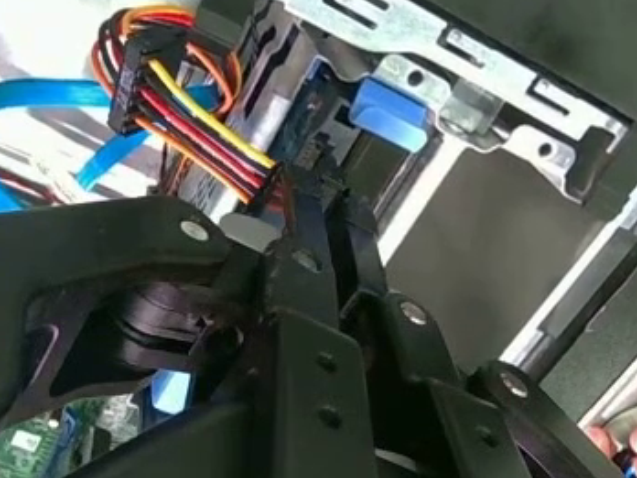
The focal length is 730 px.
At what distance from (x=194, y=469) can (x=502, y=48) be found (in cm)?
10.5

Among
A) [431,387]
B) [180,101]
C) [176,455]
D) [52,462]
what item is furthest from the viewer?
[52,462]

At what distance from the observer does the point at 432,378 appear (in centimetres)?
11.2

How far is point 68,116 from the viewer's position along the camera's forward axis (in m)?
0.31

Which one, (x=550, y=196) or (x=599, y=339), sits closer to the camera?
(x=599, y=339)

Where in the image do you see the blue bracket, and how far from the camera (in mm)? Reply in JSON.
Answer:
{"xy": [396, 110], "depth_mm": 158}

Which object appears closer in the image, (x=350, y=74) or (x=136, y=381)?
(x=136, y=381)

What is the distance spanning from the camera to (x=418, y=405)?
105 mm

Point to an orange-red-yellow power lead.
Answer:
[189, 96]

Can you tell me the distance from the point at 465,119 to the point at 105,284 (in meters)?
0.10

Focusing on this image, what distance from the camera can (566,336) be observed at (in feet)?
0.59

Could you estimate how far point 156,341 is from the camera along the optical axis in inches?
4.50

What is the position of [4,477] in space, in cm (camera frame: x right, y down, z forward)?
(-17.1, 13.0, 38.0)

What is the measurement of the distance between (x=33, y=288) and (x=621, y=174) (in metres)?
0.13

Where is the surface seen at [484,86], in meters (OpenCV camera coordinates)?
(0.033, -0.031, 0.150)

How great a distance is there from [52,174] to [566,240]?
0.17 m

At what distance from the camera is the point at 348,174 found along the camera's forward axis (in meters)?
0.17

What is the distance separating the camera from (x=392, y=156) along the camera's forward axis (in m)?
0.17

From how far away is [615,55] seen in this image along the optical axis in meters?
0.14
